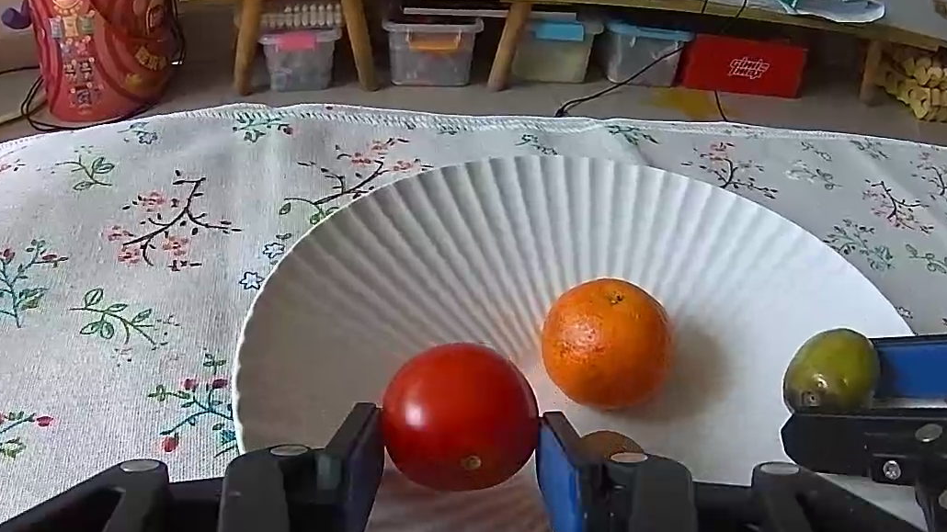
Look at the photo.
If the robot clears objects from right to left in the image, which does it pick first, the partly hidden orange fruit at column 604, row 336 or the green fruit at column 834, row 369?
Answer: the green fruit
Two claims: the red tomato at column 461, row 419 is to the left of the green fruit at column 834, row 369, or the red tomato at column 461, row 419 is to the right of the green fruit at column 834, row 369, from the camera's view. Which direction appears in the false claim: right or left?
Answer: right
